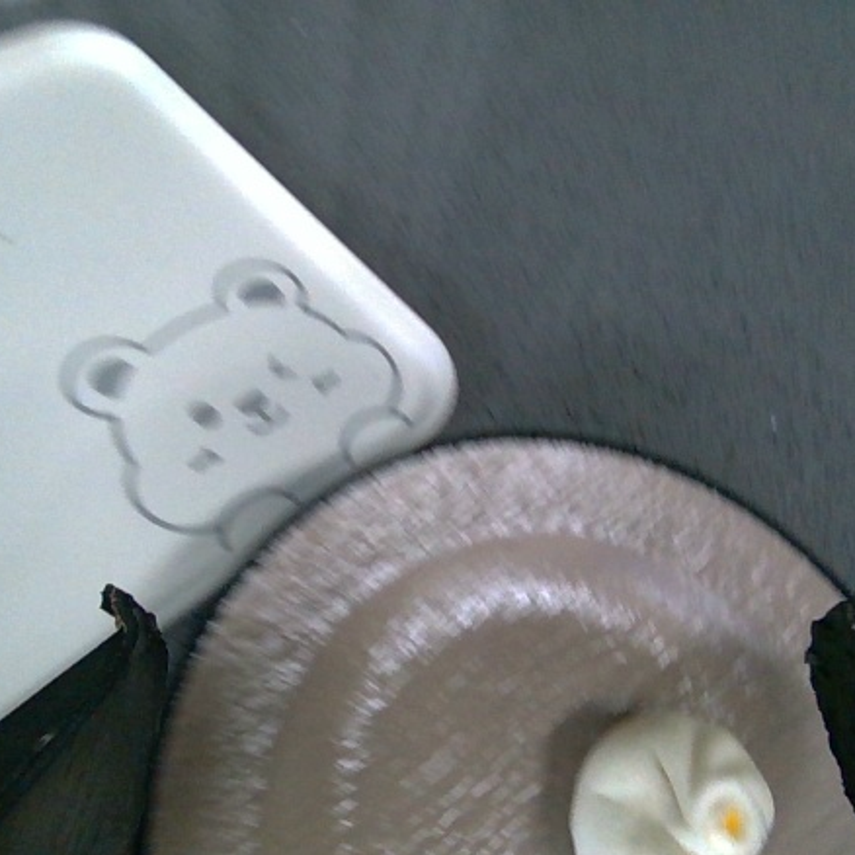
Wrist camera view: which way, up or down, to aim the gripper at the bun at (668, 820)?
down

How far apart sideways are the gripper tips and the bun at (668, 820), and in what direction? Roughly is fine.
58 millimeters to the right

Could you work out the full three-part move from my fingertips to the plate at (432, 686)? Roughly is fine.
2 millimeters to the left / 92 millimeters down / 85 millimeters forward

